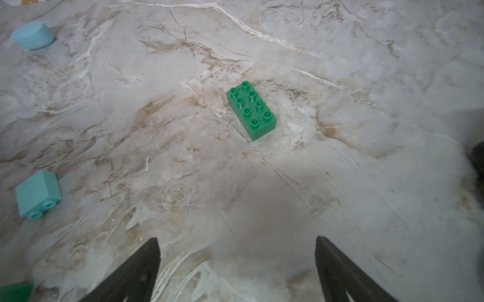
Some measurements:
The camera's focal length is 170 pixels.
To bring the tool in line with the green eight-stud brick @ (251, 111), nudge it right.
In camera coordinates, the green eight-stud brick @ (251, 111) has a depth of 18.8cm.
